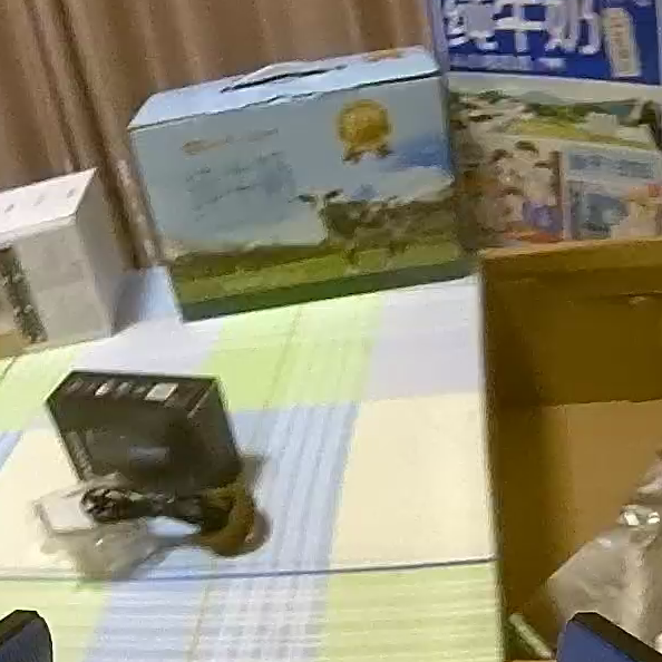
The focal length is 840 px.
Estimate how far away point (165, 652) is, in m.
0.487
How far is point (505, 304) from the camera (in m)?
0.554
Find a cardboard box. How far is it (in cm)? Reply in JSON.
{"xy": [292, 182], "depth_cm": 72.4}
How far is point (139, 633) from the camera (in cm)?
50.1
